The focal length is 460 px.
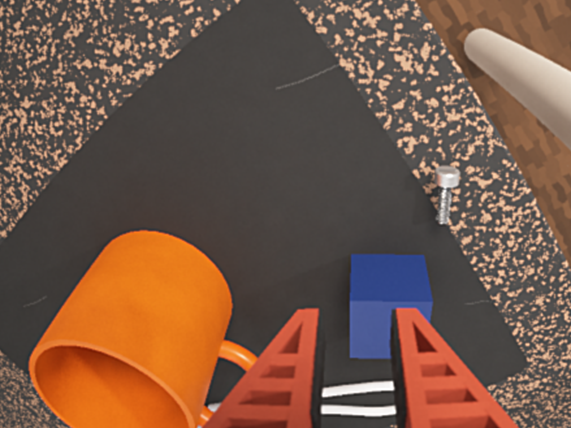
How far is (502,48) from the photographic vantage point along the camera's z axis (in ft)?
2.48

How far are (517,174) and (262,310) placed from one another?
0.15 metres

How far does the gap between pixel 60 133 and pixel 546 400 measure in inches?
13.88

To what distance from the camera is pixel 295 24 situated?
0.590 feet

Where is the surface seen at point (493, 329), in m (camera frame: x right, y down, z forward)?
(0.121, 0.068, 0.243)

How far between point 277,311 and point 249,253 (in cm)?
4.1

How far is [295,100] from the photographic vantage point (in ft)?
0.64

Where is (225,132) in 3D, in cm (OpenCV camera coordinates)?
(-2.8, -3.7, 20.8)

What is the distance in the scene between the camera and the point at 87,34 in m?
0.19

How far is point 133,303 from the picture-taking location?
0.19 m

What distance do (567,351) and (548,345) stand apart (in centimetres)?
1.8

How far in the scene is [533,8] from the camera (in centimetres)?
92.4

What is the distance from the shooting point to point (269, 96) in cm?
19.7

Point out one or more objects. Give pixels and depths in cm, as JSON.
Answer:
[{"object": "bolt", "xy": [444, 195], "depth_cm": 19.8}, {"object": "mug", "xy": [147, 327], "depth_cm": 18.8}, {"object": "block", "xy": [383, 294], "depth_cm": 20.1}]

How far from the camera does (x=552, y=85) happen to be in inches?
20.76
